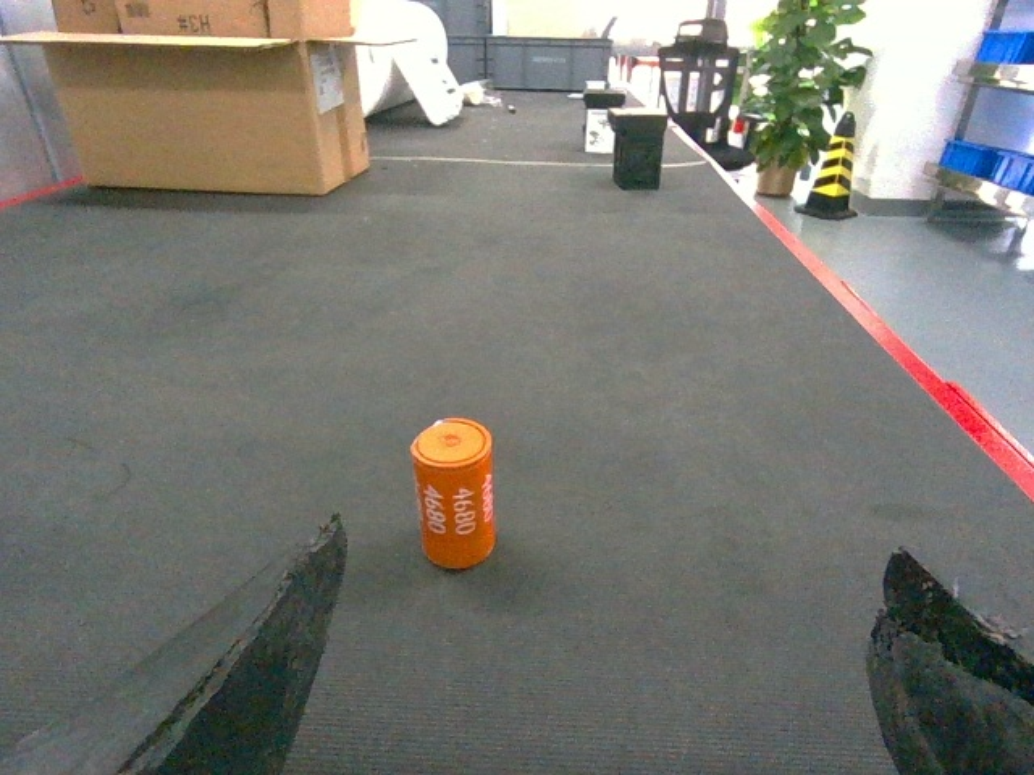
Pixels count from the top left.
the orange cap @ (454, 493) span ... 0.090 metres
the orange cap @ (454, 493) aperture needed ... 0.042 metres
the orange cap @ (454, 493) depth (from camera) ... 0.353 metres
